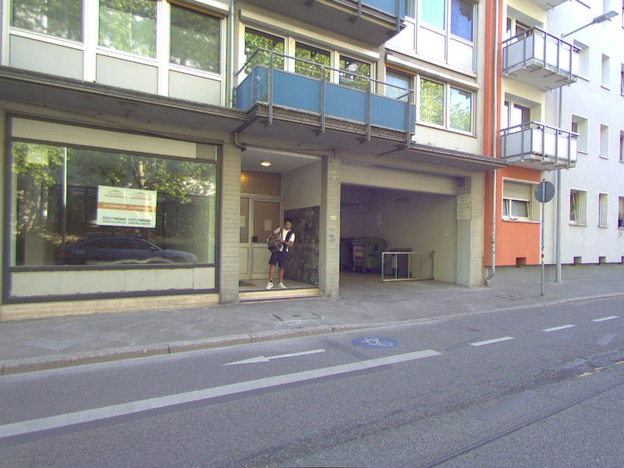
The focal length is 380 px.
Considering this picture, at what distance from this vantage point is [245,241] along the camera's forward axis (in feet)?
36.3

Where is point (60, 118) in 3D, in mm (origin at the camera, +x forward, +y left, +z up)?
(6955, 4439, 1955)

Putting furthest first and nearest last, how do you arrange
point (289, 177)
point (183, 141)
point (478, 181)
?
point (478, 181)
point (289, 177)
point (183, 141)

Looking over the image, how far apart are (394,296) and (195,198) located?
552 centimetres

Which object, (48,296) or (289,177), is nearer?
(48,296)

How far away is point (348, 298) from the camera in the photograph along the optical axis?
9.09 metres

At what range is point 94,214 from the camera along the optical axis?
23.8ft

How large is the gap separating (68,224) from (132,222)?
1405 cm

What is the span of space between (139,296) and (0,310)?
2.09m

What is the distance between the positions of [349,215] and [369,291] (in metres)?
8.37

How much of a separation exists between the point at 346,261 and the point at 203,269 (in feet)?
30.2

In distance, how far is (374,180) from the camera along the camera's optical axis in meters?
10.9

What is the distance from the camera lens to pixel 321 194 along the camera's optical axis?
9507 millimetres

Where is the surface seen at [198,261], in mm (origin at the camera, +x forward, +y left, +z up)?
(8125, 2372, -550)

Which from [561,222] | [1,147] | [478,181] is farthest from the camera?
[561,222]

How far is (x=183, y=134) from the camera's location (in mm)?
7977

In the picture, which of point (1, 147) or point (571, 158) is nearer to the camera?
point (1, 147)

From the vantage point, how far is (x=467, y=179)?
11.9m

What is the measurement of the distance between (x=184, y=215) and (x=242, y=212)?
1.83 metres

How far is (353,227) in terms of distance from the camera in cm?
1769

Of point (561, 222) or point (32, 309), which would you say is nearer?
point (32, 309)

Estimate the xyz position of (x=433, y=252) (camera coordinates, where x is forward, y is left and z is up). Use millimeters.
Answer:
(13419, -4294, -624)

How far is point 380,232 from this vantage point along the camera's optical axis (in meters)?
16.0
